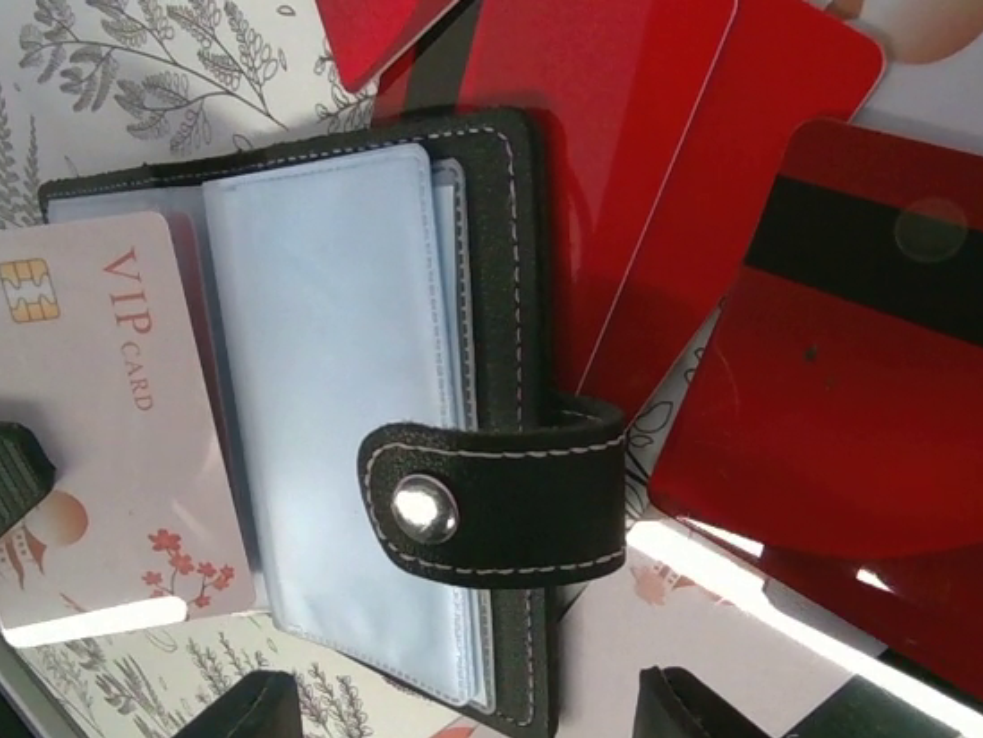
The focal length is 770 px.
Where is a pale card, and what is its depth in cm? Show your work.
Pixel: (58, 421)
Edges: (24, 229), (102, 633)
Apparent size = √((102 − 24)² + (633 − 229)²) = 411 px
Real size ≈ 8.4 cm
Depth = focal length × real size / apparent size = 770 × 8.4 / 411 = 15.7 cm
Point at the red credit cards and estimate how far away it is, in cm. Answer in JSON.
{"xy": [935, 394], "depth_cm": 8.6}
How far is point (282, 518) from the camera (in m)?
0.160
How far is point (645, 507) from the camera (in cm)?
11.6
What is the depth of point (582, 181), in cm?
10.6
